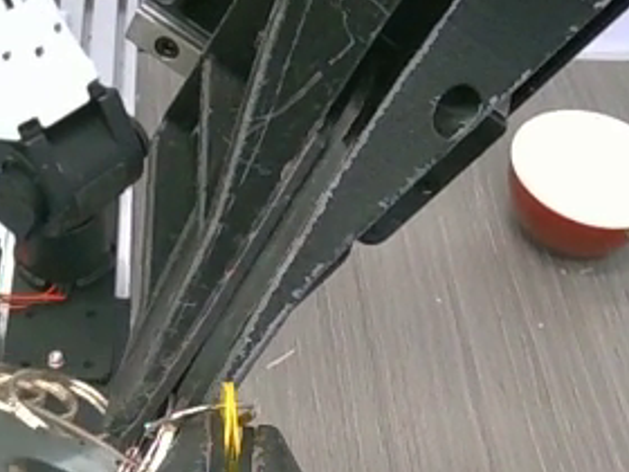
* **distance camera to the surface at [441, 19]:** 15.1 cm
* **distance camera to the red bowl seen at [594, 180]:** 66.3 cm
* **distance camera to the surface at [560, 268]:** 65.7 cm
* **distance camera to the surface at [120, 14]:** 79.1 cm
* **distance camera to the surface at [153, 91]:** 73.8 cm
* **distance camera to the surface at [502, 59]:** 15.0 cm
